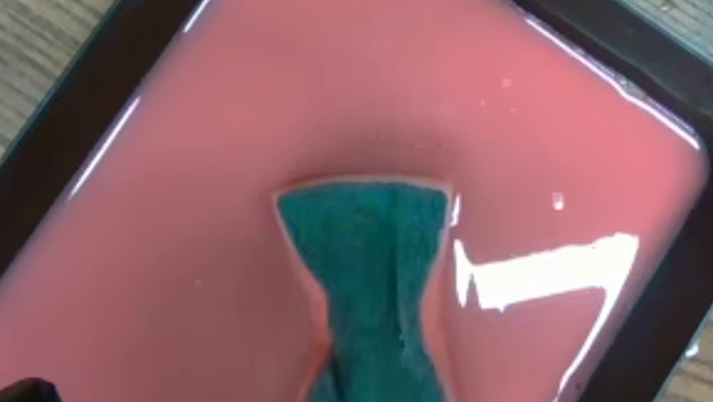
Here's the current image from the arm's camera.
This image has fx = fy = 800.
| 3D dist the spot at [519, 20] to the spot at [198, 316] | 140 millimetres. |
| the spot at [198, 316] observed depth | 262 millimetres. |
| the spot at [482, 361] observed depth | 261 millimetres. |
